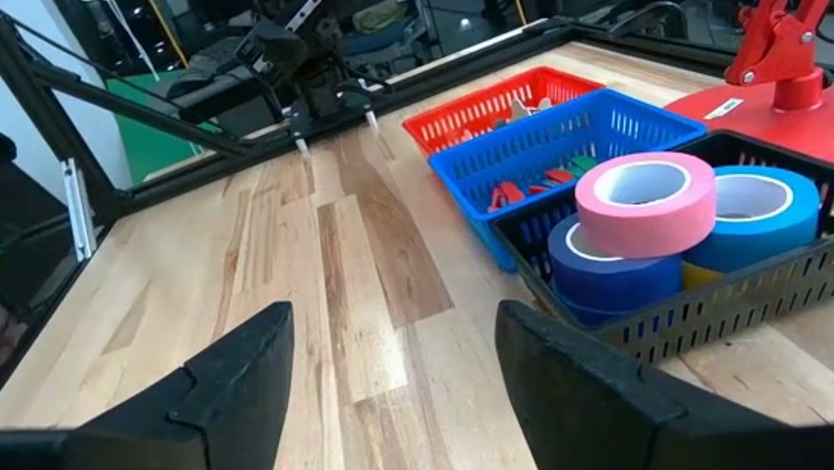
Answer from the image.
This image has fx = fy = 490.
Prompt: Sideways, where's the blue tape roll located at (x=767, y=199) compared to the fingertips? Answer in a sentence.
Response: The lateral offset of the blue tape roll located at (x=767, y=199) from the gripper fingertips is 19.4 centimetres right.

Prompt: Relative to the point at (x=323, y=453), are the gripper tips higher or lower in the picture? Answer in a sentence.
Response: The gripper tips are higher in the picture.

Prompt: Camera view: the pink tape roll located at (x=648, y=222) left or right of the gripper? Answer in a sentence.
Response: Horizontally, the pink tape roll located at (x=648, y=222) is offset from the gripper to the right.

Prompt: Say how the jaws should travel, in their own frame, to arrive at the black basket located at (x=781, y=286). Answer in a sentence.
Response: The fingertips will meet the black basket located at (x=781, y=286) after a gripper-frame move of 17.8 centimetres right, 4.3 centimetres down and 10.0 centimetres forward.

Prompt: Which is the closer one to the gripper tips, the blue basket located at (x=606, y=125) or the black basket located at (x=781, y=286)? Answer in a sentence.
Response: The hand is nearer to either the blue basket located at (x=606, y=125) or the black basket located at (x=781, y=286), and that one is the black basket.

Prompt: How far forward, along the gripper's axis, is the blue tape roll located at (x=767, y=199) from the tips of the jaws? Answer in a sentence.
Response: To be level with the blue tape roll located at (x=767, y=199), the gripper must still advance 13.9 centimetres.

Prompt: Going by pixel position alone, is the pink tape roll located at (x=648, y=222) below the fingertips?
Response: No.

